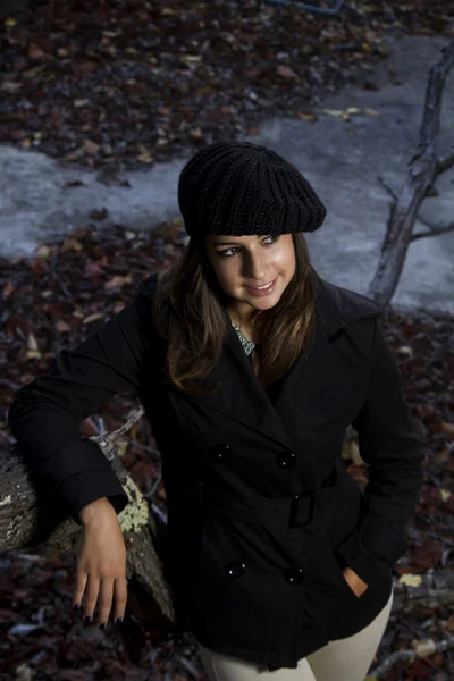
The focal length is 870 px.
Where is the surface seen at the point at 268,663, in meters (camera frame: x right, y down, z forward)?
(0.11, 0.88, 2.37)

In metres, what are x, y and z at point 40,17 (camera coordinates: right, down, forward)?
(-2.01, -3.48, 9.38)

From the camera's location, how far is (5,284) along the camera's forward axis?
571 centimetres

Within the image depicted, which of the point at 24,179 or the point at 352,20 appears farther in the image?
the point at 352,20

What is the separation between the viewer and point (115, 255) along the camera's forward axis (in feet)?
19.8

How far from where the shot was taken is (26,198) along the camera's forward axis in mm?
6859

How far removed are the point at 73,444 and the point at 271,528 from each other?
24.0 inches

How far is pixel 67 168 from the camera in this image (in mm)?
7293

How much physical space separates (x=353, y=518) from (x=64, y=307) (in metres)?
3.27

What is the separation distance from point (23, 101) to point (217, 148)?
659 centimetres

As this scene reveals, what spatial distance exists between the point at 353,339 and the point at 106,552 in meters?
0.88

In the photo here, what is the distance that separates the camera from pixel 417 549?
3.95m

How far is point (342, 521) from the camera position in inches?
102

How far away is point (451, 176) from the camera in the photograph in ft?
25.2

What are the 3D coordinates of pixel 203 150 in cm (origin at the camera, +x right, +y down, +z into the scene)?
(-6, -46, 211)

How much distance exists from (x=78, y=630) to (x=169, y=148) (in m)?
5.15

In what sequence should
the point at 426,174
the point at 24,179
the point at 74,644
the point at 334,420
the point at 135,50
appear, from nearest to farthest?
the point at 334,420, the point at 74,644, the point at 426,174, the point at 24,179, the point at 135,50

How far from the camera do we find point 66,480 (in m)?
2.12

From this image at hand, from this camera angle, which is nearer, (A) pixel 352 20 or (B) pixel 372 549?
(B) pixel 372 549

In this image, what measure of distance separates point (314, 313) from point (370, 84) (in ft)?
24.5

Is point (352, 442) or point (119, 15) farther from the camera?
point (119, 15)

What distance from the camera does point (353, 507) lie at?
2.65 m

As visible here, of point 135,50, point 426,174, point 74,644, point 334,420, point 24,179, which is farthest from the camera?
point 135,50
